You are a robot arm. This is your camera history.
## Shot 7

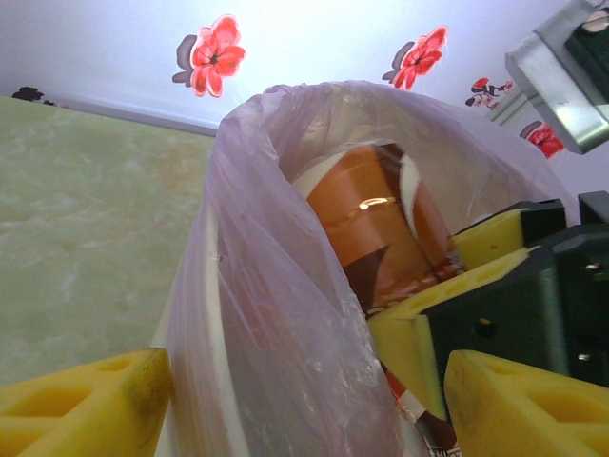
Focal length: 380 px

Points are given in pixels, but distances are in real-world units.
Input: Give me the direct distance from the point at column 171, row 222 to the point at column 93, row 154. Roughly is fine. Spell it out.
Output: thirteen centimetres
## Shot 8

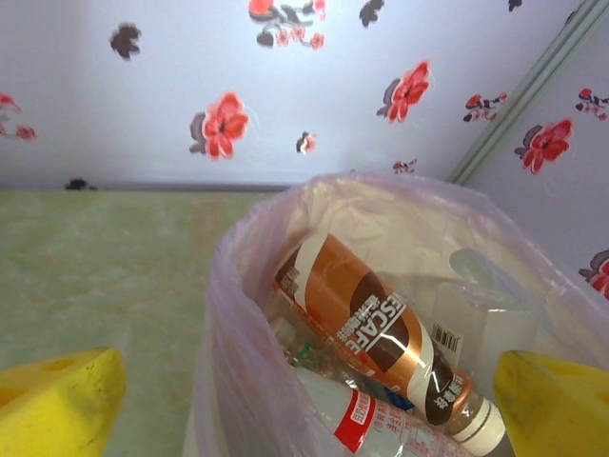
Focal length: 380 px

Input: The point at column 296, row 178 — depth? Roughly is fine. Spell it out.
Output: seventy-two centimetres
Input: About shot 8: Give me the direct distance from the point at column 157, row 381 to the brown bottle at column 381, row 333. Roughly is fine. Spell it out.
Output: twenty-nine centimetres
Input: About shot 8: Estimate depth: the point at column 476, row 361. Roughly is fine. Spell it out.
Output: twenty-four centimetres
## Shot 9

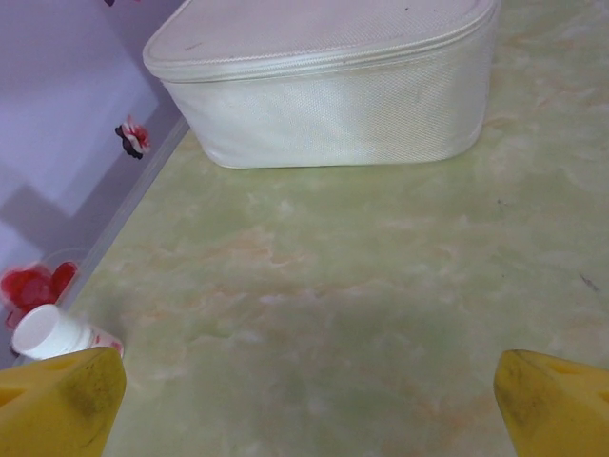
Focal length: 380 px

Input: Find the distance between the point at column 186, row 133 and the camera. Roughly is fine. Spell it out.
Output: thirty-five centimetres
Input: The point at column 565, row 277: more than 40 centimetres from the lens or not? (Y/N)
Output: N
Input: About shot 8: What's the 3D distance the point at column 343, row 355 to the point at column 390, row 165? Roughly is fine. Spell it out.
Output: sixty-two centimetres
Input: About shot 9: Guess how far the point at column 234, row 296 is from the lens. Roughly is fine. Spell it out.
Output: twenty-three centimetres
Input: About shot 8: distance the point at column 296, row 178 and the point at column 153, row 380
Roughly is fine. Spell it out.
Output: forty-four centimetres
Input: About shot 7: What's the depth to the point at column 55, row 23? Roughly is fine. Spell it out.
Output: forty-one centimetres
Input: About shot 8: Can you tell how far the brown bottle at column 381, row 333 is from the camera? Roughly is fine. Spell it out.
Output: twenty-two centimetres
